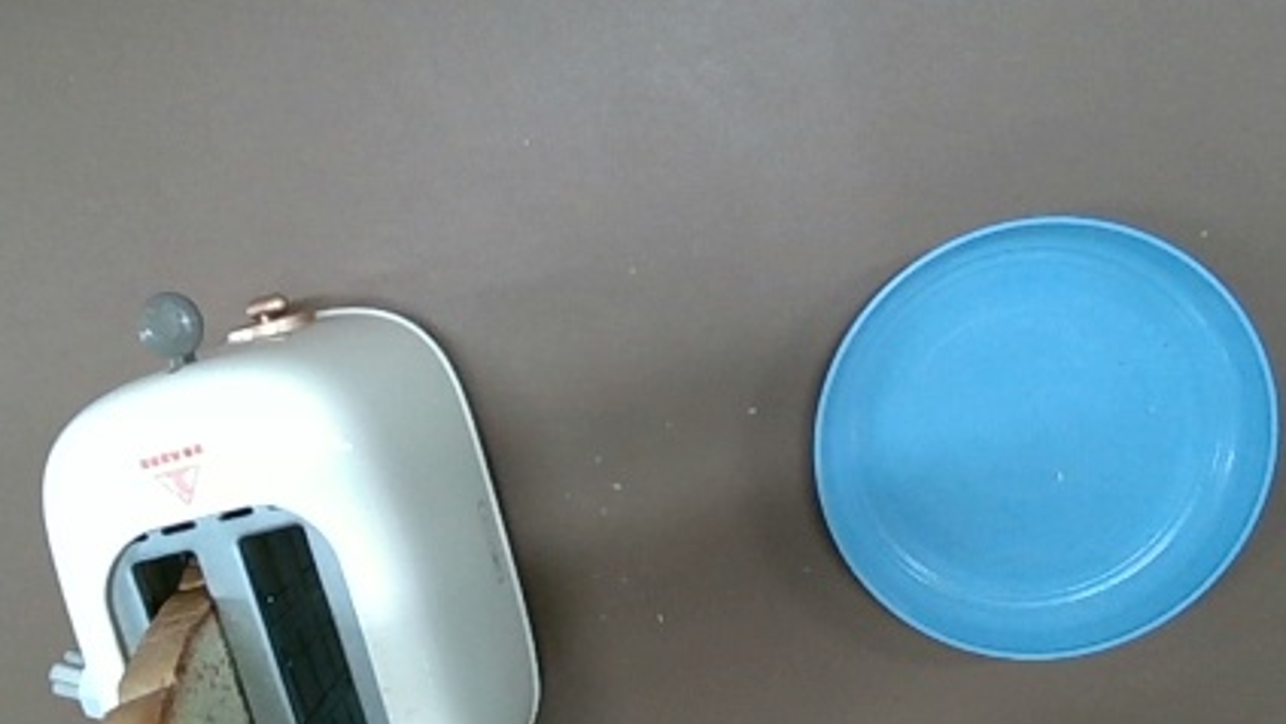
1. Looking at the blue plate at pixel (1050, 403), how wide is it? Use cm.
19.9 centimeters
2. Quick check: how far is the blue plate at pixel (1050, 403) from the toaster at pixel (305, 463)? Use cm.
33.3 centimeters
